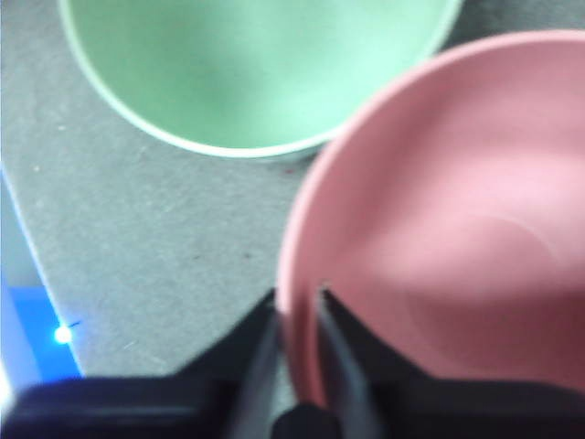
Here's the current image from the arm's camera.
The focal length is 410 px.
Q1. Checking: how far is the spot at (218, 187) from my camera right now?
A1. ~208 millimeters.

Q2. Distance from camera to the spot at (436, 209): does it exceed 270 millimeters?
A2. No.

Q3. Work out how far the spot at (94, 101) is from the camera's viewpoint.
A3. ~219 millimeters.

Q4. Which is the more faraway one, the spot at (479, 150) or the spot at (396, 85)?
A4. The spot at (479, 150).

Q5. Guess how far the spot at (526, 311) is from the lens.
A5. ~166 millimeters.

